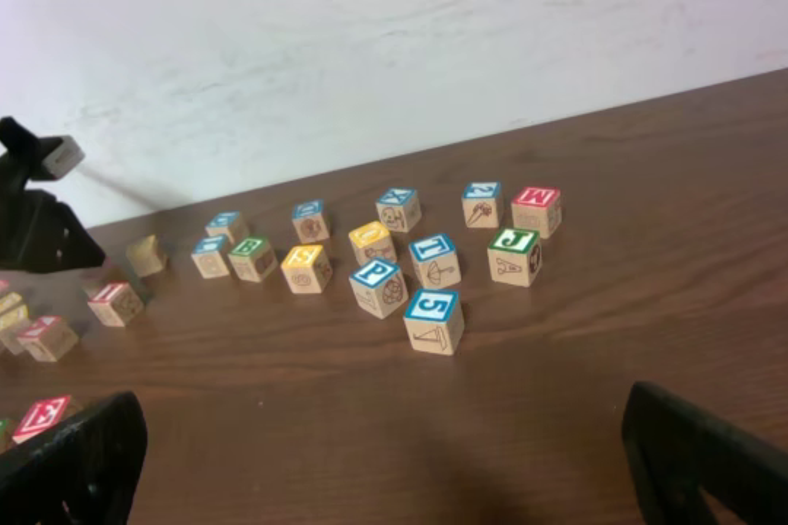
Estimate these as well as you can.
If the block seen at (536, 203) tows the red-rimmed cube seen at (50, 410) behind it, which way is the pair heading in the image, left or right? Return JSON. Answer: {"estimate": "right"}
To keep a tool well away from the block seen at (536, 203), on which side of the red-rimmed cube seen at (50, 410) should it wait, left or right in the image? Return JSON. Answer: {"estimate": "left"}
